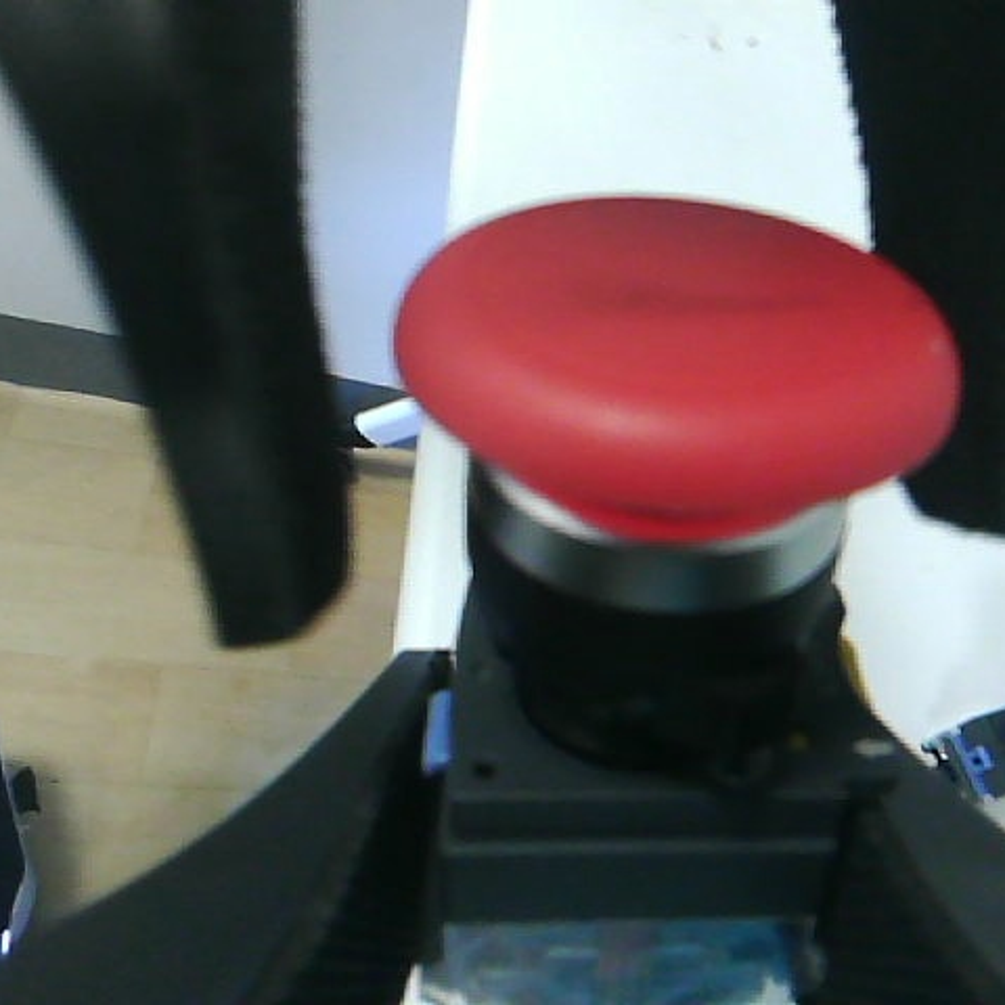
In reality, the red button near (696, 371) is 0.03 m wide.
